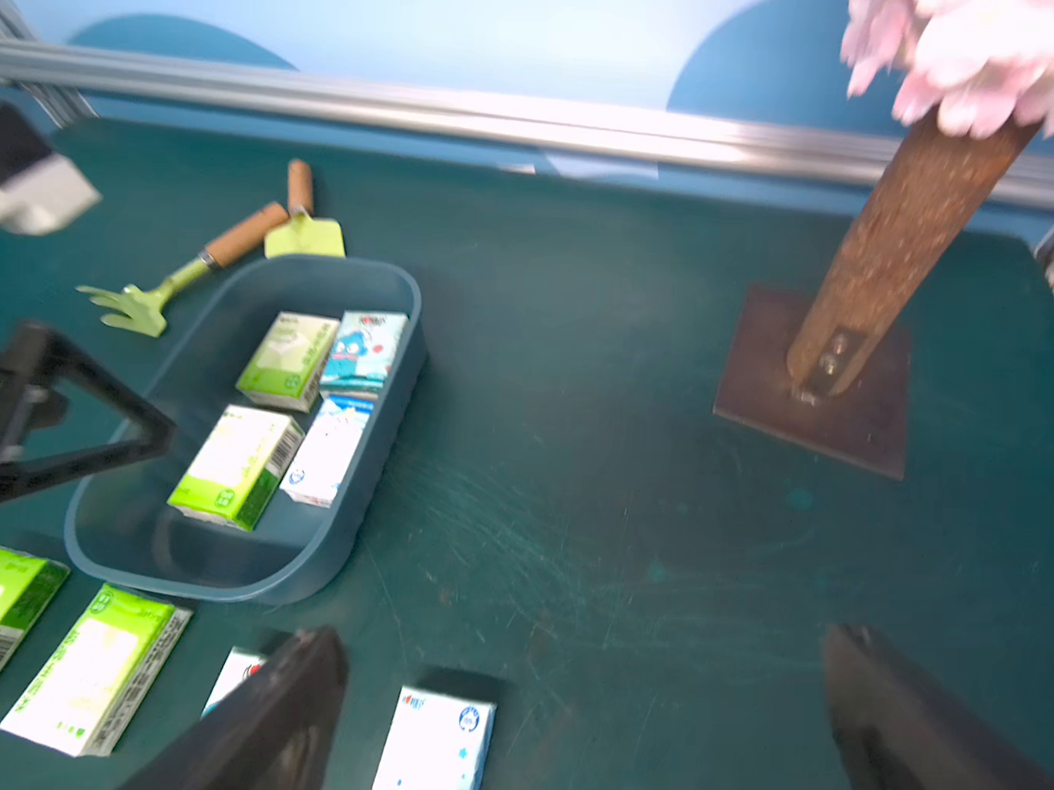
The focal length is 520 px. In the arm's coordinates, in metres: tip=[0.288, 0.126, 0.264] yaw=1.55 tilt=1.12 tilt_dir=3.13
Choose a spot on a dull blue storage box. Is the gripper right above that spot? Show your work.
Dull blue storage box: pixel (133, 543)
Going straight down, the gripper lands at: (581, 756)
Error right in the picture ≈ -0.296 m
Error up in the picture ≈ 0.103 m
Picture right, in the arm's axes = (cos(yaw), sin(yaw)) = (cos(1.55), sin(1.55)) = (0.021, 1.000)
Picture up, in the arm's axes = (-sin(yaw), cos(yaw)) = (-1.000, 0.021)
Move = error right × picture right + error up × picture up = -0.296 × (0.021, 1.000) + 0.103 × (-1.000, 0.021) = (-0.109, -0.294) m
Goal = tip + move = (0.288, 0.126) + (-0.109, -0.294) = (0.179, -0.168) m
Distance to move = √((-0.109)² + (-0.294)²) = 0.314 m
Lined up (within 0.02 m)? 0.314 ≥ 0.02, so no
